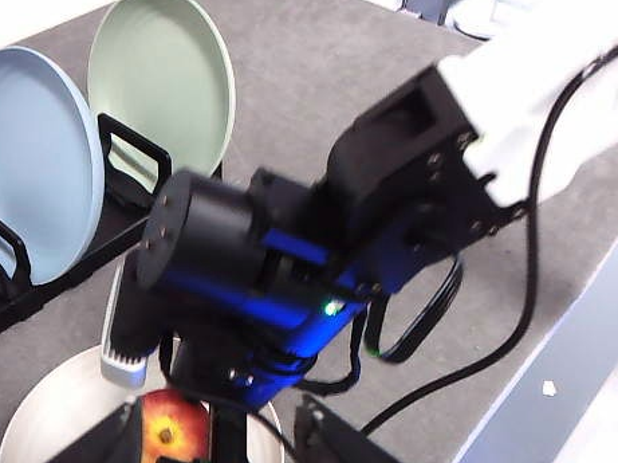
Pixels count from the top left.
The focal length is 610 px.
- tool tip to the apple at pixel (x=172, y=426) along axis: 24.3 cm
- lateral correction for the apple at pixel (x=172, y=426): left
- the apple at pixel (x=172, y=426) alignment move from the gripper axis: 3.3 cm to the left / 15.9 cm down
